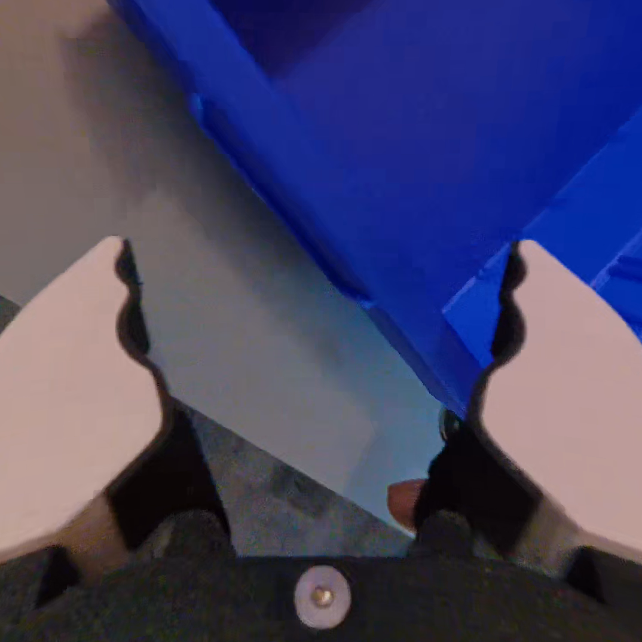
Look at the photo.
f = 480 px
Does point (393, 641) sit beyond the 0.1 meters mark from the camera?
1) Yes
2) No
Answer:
2)
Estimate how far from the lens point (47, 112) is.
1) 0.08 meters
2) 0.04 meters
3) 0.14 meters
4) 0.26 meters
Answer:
3)
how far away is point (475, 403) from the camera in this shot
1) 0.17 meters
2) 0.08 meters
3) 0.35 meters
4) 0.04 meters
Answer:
2)
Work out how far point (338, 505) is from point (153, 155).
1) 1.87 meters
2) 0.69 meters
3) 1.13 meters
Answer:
3)
